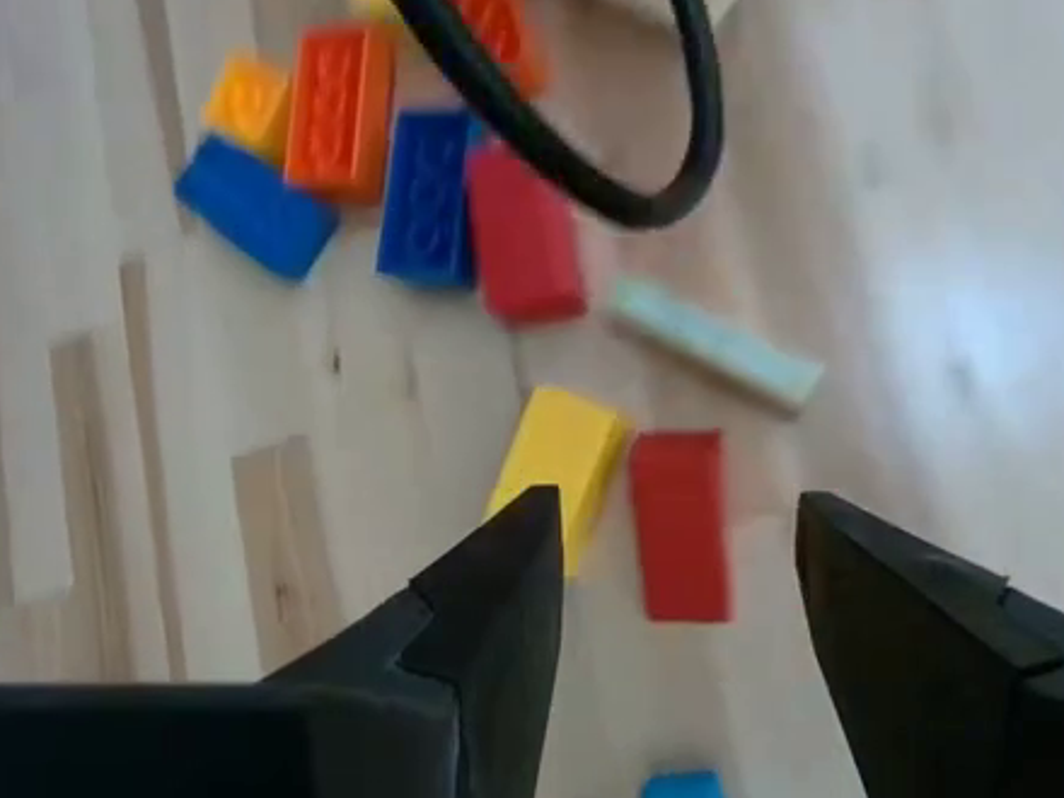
<question>With an aperture of 2 cm, is the gripper too narrow for the blue block near (276, 223)?
1) No 2) Yes</question>
<answer>2</answer>
<question>Left or right: which way does the blue block near (276, 223) travel to reach the red block near (675, 458) in this shot?
1) right 2) left</question>
<answer>1</answer>
<question>If the blue block near (276, 223) marks the destination, how far should the yellow block near (574, 431) travel left/right, up/down and forward/back as the camera sees it?
1) left 11.8 cm; up 7.8 cm; forward 5.1 cm 2) right 11.8 cm; up 7.8 cm; forward 5.1 cm 3) right 11.8 cm; down 7.8 cm; forward 5.1 cm 4) left 11.8 cm; down 7.8 cm; forward 5.1 cm</question>
<answer>1</answer>
<question>Considering the gripper fingers open to 1 cm, is the red block near (675, 458) narrow enough to fit between them?
1) No 2) Yes</question>
<answer>1</answer>
<question>Down or up in the picture: which way must the red block near (675, 458) go to end up at the blue block near (276, 223)?
1) down 2) up</question>
<answer>2</answer>
